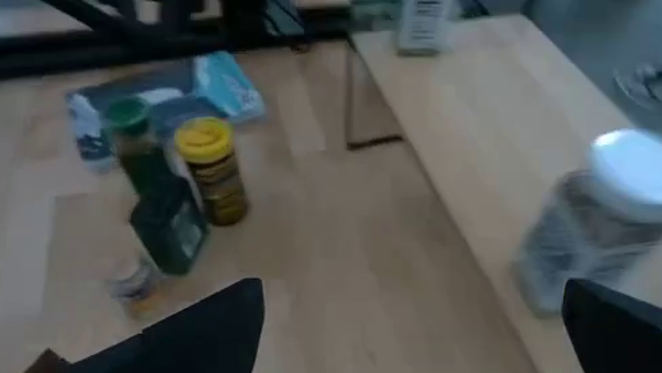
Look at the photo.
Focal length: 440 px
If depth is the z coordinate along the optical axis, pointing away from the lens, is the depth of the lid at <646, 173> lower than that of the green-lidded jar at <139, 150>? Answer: yes
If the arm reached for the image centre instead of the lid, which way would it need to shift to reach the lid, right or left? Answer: right
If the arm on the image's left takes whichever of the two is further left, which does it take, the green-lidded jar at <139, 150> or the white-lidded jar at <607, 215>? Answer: the green-lidded jar
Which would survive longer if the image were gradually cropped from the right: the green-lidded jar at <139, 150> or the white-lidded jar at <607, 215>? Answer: the green-lidded jar
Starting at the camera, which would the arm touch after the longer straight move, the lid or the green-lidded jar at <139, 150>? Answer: the green-lidded jar
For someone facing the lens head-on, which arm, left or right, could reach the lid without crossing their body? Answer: left
